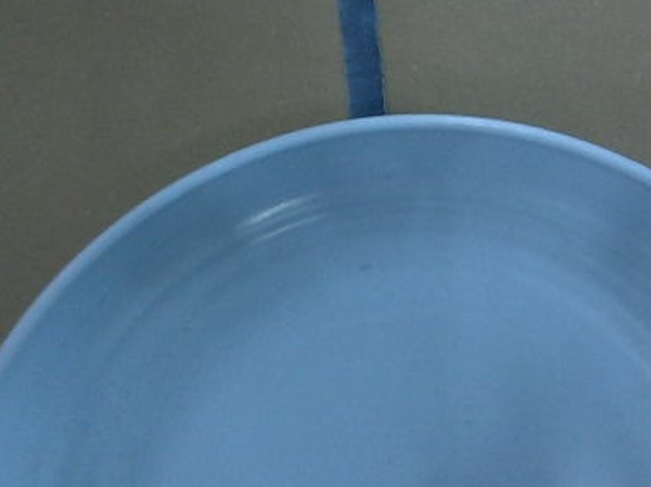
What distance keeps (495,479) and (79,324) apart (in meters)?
0.097

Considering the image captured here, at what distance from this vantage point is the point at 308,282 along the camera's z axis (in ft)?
0.598

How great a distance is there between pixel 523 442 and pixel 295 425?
5.2 centimetres

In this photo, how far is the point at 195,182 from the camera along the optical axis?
0.164 meters

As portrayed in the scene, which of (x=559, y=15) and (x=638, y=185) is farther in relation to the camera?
(x=559, y=15)

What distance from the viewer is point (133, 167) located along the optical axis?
0.191 m

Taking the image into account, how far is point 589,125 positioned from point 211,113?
9.3 cm

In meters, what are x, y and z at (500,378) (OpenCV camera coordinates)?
(0.040, 0.031, 0.179)

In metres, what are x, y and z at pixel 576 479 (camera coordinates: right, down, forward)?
(0.057, 0.054, 0.176)

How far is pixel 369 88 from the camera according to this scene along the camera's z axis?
0.191 metres

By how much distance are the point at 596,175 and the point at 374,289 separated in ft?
0.185

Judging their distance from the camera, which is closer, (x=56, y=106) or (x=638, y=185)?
(x=638, y=185)

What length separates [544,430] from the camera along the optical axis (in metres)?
0.178

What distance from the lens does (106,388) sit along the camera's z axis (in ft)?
0.577

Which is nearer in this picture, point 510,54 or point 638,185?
point 638,185

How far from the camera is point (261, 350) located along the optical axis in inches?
7.16

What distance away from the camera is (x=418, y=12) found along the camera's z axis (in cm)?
19.2

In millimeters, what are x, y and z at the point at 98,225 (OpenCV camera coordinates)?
(-54, -4, 190)

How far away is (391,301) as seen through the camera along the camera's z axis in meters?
0.182

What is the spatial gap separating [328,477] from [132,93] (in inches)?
4.07

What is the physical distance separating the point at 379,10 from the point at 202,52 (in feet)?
0.149
